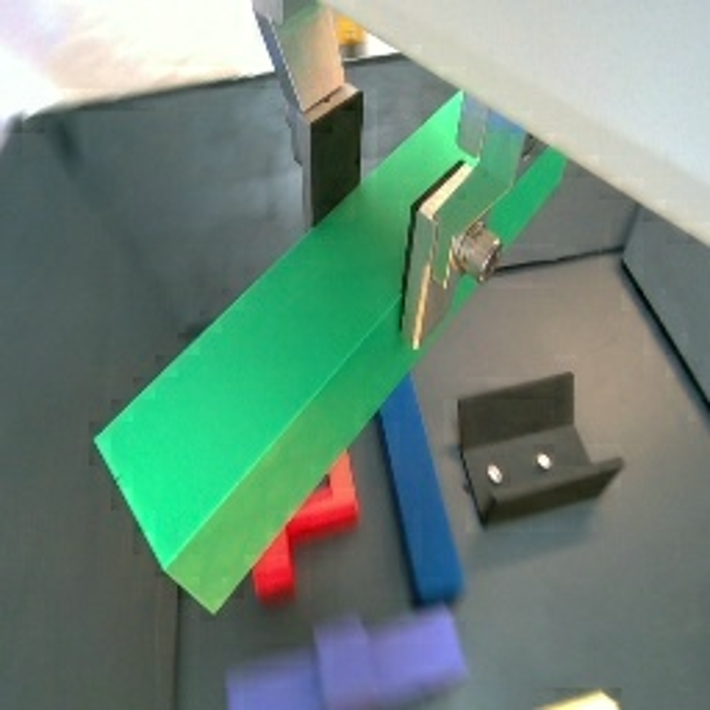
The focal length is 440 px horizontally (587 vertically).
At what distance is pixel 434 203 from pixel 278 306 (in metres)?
0.06

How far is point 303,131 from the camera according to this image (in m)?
0.14

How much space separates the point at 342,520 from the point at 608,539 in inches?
9.51

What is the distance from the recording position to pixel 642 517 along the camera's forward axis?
15.70 inches

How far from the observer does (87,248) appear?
43.5 cm

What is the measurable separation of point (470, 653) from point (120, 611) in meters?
0.28

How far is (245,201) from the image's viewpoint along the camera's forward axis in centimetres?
49.8

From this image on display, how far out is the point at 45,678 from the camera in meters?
0.28

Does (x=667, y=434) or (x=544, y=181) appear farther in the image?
(x=667, y=434)

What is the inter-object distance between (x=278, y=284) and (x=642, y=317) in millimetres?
519

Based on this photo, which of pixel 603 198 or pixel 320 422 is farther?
pixel 603 198

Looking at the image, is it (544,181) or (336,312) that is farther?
(544,181)

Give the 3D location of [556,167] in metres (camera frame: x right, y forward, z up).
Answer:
(0.098, 0.201, 0.067)

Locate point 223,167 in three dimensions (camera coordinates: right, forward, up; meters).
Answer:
(-0.140, 0.492, 0.162)

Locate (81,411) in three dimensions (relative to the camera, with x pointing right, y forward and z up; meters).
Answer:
(-0.225, 0.366, -0.034)

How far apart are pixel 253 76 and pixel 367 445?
0.34 metres

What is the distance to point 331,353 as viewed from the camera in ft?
0.45

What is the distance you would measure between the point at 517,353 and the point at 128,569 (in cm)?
41.5

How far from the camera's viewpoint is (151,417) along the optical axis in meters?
0.13

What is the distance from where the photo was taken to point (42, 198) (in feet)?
1.35

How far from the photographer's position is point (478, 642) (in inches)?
13.93

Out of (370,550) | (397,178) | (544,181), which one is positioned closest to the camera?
(397,178)

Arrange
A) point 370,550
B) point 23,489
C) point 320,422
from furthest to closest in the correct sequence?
1. point 370,550
2. point 23,489
3. point 320,422
